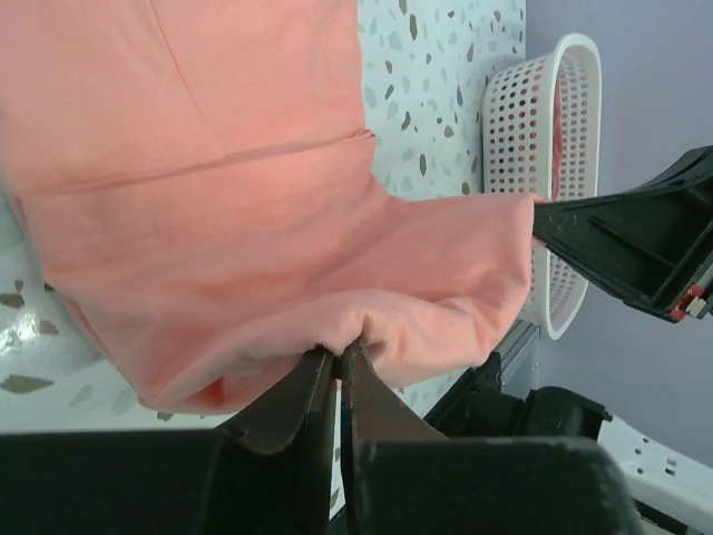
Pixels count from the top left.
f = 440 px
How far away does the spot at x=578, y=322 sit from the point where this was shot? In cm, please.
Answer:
72.5 cm
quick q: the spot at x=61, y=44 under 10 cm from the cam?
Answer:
no
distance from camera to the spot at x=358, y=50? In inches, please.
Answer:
12.5 in
